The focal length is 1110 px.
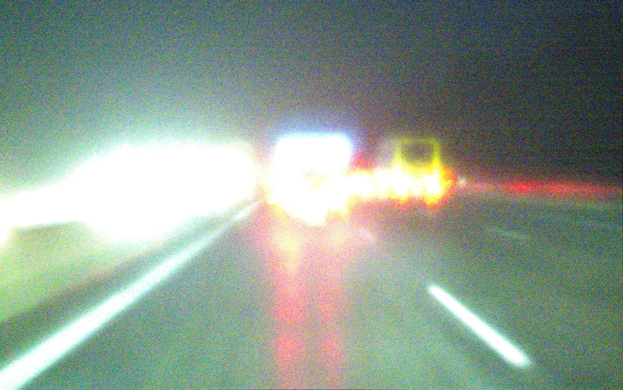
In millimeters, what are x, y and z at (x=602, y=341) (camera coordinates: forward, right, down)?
(10503, 2766, 1410)

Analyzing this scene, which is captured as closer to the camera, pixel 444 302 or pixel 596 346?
pixel 596 346

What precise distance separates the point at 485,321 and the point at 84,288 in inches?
226

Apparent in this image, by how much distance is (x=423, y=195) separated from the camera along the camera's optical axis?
6963cm

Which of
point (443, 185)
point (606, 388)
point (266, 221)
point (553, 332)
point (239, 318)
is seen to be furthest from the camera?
point (443, 185)

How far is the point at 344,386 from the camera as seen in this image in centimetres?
801

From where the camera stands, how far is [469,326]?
11345mm

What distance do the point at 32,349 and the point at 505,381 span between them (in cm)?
395

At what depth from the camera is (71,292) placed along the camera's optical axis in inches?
557

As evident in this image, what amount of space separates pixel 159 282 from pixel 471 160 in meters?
54.9

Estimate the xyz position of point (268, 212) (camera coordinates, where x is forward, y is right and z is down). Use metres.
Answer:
(28.89, -1.06, 0.54)

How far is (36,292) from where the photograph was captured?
41.2 ft

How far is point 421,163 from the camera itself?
6956cm

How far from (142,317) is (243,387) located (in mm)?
4207

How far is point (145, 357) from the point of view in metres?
9.19

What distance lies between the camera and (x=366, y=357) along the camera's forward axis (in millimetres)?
9539

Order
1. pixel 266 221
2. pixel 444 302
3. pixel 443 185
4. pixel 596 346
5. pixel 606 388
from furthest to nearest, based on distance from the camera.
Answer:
pixel 443 185, pixel 266 221, pixel 444 302, pixel 596 346, pixel 606 388

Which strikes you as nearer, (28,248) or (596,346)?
(596,346)

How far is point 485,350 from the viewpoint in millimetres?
9673

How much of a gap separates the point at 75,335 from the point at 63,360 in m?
1.32

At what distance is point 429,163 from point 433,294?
5502 centimetres

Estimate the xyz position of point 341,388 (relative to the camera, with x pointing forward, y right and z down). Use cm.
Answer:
(805, 23, 142)

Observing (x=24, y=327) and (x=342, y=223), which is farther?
(x=342, y=223)
